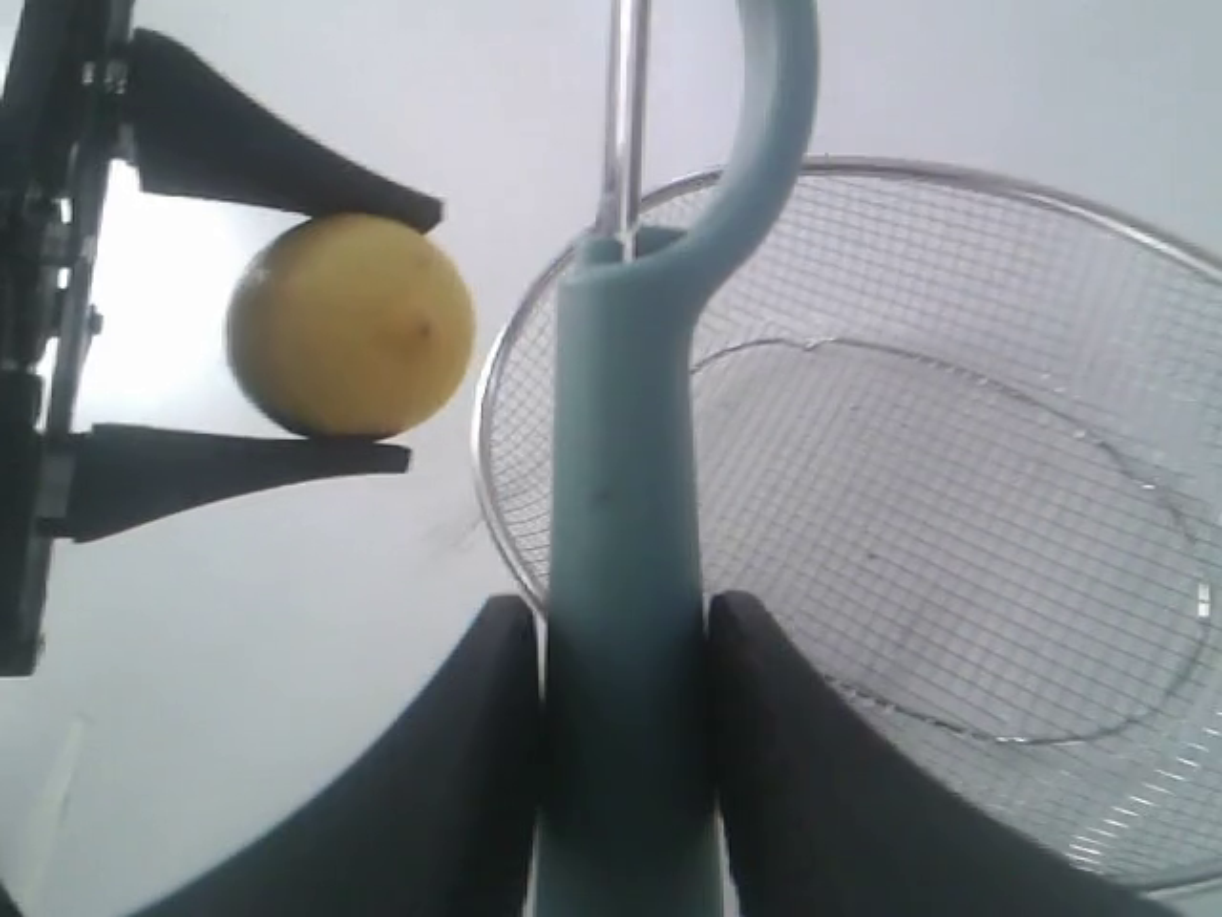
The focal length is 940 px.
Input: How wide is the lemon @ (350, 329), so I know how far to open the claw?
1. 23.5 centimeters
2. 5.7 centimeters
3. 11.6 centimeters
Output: 2.
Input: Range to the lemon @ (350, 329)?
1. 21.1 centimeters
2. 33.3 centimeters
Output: 1.
